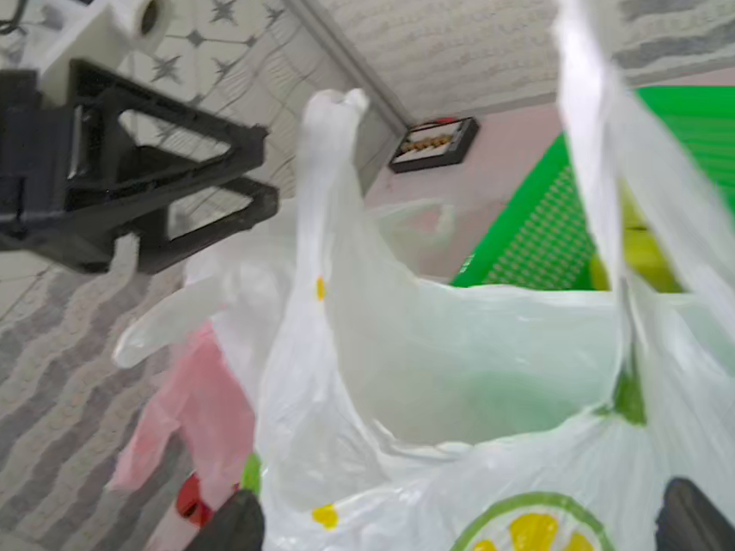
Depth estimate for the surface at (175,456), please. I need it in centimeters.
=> Approximately 81.6 cm.
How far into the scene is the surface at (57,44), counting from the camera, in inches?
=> 11.2 in from the camera.
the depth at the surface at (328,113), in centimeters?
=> 21.0 cm or so.
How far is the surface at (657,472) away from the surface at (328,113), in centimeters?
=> Around 15.0 cm, point to point.
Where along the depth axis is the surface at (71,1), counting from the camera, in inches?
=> The camera is 11.3 in from the surface at (71,1).
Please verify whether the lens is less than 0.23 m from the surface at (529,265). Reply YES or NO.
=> NO
